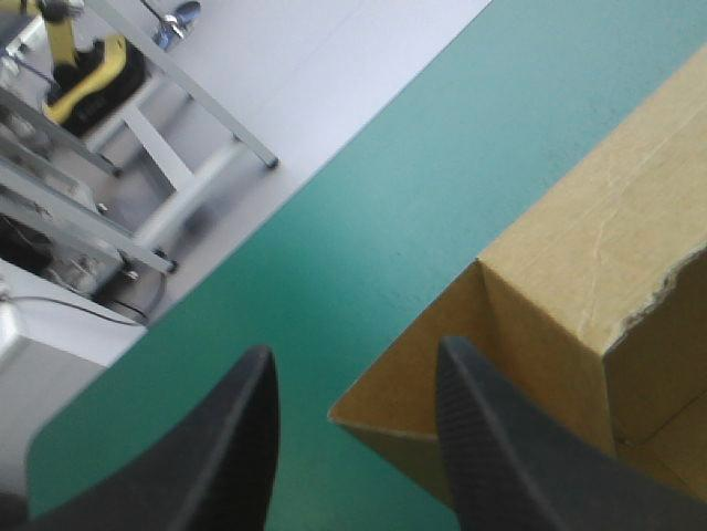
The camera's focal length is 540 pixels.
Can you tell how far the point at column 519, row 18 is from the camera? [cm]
59.7
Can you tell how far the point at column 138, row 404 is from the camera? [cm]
59.9
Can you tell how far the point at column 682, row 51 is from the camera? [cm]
47.2
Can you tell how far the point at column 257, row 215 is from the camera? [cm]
201.5
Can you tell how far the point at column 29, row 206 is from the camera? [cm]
193.9
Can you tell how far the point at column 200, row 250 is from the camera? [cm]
208.5
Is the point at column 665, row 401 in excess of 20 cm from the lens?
Yes.
